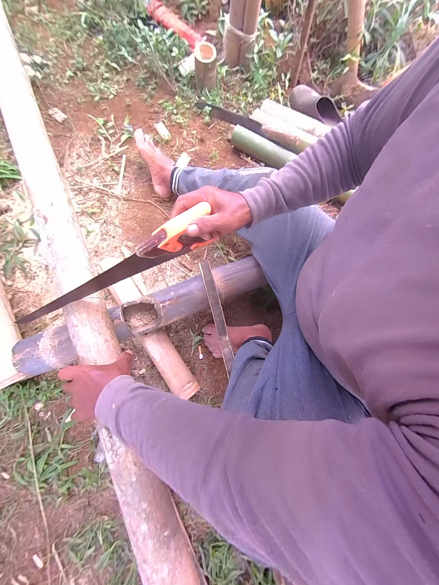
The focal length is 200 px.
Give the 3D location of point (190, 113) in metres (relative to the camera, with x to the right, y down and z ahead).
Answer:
(-0.123, -0.764, 0.839)

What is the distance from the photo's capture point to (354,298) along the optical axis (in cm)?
18.8

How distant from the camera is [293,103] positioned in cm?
80.0

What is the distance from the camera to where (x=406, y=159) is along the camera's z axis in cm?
17.8

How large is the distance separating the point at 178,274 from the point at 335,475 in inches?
24.60

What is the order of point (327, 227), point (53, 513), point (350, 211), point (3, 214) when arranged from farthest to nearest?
point (3, 214), point (53, 513), point (327, 227), point (350, 211)

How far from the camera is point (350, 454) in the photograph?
0.119m

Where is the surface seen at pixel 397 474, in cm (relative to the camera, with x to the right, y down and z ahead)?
(9.2, 9.4, 10.2)

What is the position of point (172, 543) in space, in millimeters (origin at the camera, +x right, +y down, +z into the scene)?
(-83, 439, 344)

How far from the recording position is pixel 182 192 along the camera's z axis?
0.639 metres

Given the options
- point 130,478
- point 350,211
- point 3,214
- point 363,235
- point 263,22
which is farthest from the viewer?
point 263,22

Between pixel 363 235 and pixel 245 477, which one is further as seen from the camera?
pixel 363 235

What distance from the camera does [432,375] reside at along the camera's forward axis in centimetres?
10.7

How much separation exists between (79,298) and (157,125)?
809 mm

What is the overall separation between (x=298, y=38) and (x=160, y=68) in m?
0.582

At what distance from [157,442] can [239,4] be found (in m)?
1.330

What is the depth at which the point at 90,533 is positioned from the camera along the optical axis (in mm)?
503

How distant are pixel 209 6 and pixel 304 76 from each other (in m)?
0.517

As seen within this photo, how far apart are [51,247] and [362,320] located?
22.02 inches

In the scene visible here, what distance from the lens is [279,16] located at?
0.823 metres

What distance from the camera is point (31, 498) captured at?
0.530 metres

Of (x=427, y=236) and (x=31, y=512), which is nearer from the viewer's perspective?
(x=427, y=236)
